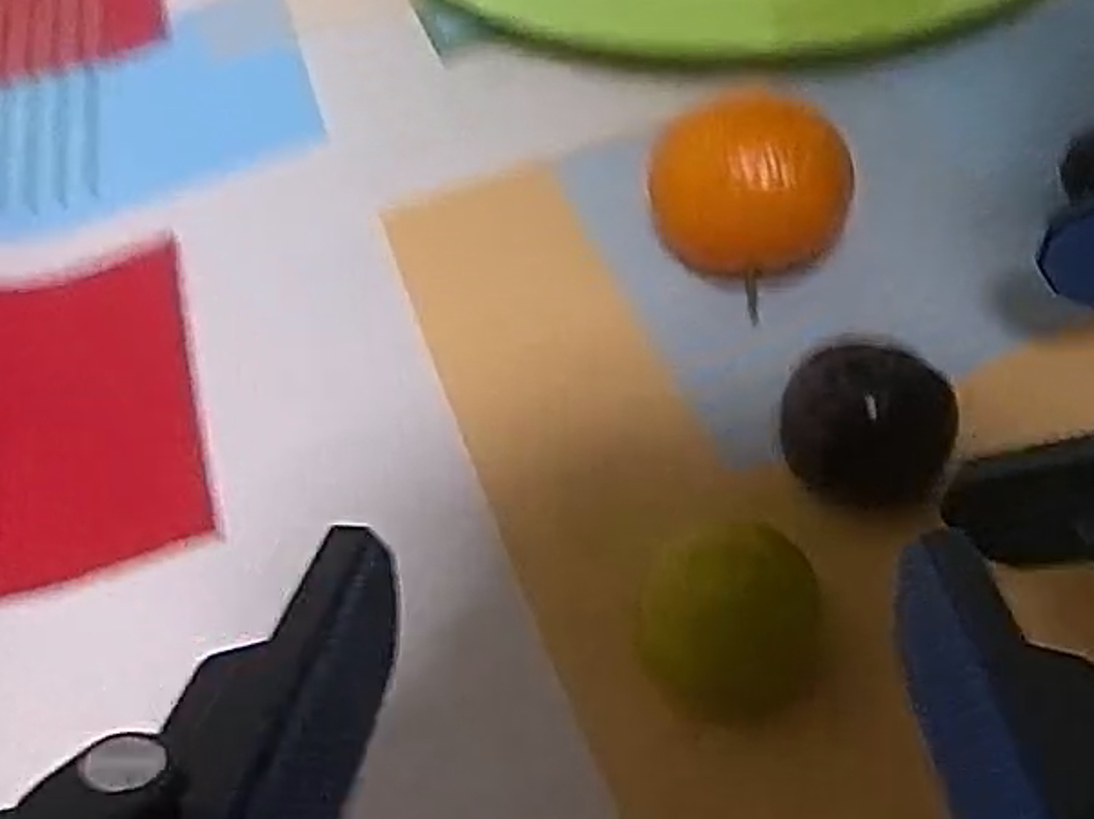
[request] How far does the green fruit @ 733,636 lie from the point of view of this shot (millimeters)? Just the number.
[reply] 152
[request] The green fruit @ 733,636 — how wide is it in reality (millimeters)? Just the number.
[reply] 28
